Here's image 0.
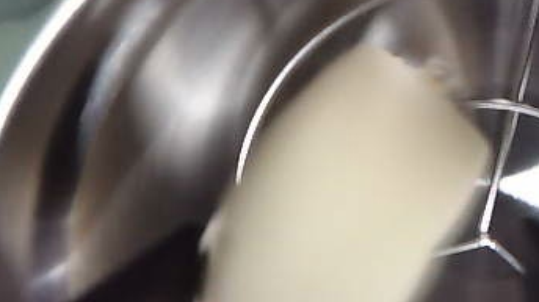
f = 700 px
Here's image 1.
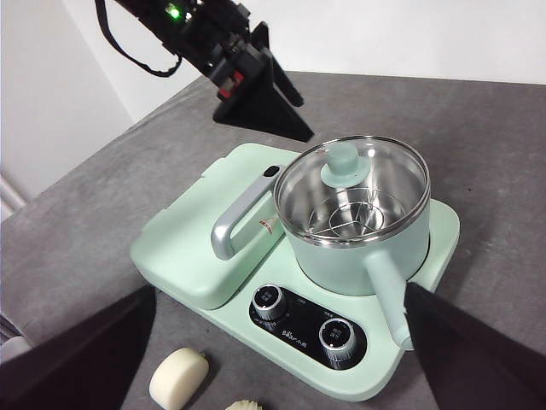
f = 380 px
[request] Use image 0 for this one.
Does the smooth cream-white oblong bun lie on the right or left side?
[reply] Right.
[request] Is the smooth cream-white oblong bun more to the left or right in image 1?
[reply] Left.
